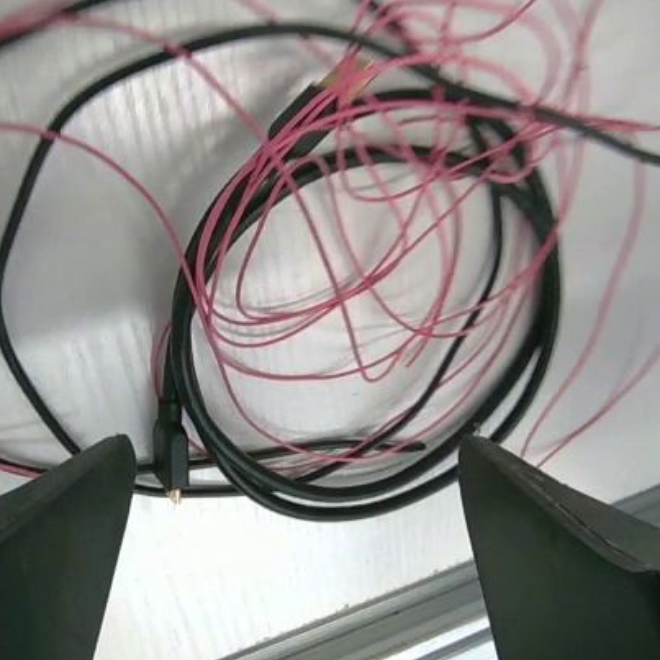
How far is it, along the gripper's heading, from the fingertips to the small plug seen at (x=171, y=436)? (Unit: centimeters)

3.8

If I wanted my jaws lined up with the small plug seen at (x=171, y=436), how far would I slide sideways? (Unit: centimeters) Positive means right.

-3.4

